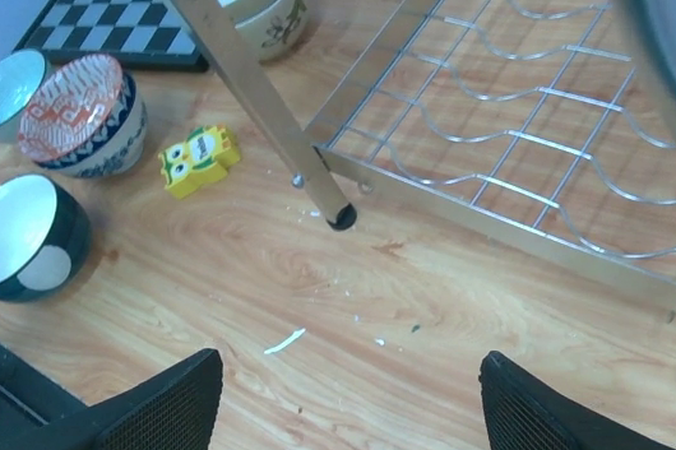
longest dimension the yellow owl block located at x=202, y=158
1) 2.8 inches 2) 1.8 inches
1
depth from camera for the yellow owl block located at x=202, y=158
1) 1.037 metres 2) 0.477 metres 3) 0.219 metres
2
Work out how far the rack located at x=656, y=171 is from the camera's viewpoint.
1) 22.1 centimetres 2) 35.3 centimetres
2
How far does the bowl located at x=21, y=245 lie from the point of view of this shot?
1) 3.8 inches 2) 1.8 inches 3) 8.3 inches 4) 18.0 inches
4
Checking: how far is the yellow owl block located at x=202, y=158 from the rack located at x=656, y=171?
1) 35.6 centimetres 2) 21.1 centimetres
1
